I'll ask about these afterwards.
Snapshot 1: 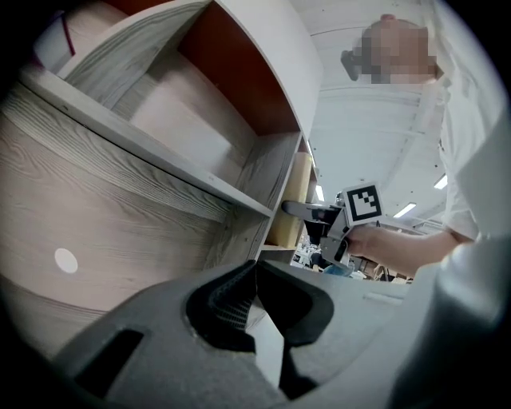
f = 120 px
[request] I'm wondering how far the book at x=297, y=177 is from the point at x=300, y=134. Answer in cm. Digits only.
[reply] 11.0
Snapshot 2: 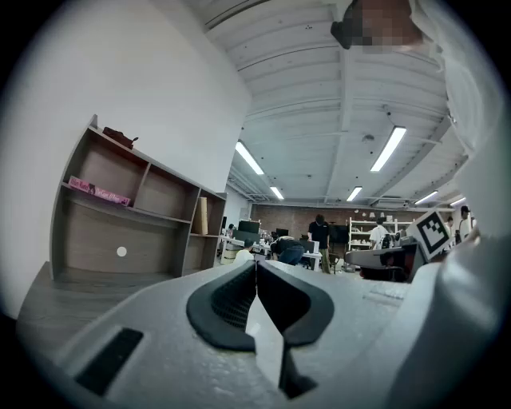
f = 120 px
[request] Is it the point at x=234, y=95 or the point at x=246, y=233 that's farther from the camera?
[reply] point at x=246, y=233
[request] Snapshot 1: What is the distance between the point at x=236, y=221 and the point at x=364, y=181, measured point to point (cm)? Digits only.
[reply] 371.9
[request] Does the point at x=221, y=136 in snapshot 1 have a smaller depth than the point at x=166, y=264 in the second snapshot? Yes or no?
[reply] Yes
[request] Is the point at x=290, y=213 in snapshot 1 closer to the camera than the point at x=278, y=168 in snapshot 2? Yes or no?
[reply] Yes
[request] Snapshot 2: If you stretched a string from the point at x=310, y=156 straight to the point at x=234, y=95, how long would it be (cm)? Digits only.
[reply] 218.8
